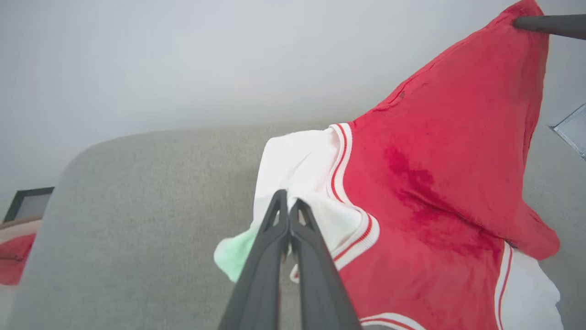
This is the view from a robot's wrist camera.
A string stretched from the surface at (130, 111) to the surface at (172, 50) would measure 214 millimeters.
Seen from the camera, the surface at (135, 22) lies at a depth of 401 millimeters.
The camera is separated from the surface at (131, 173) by 321 millimeters.
